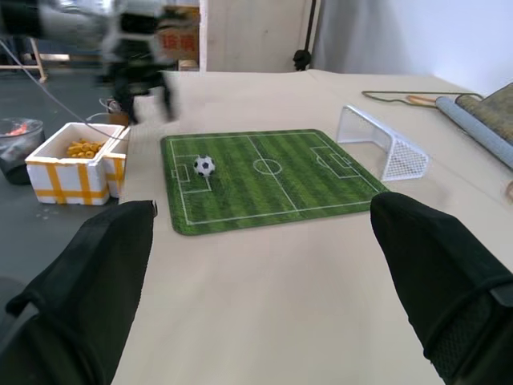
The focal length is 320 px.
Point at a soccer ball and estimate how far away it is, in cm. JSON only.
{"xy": [203, 164], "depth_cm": 33.9}
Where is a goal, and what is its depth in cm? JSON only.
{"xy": [406, 160], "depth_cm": 35.8}
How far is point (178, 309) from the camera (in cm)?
20.4
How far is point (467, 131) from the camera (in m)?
0.51
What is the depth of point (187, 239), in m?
0.26
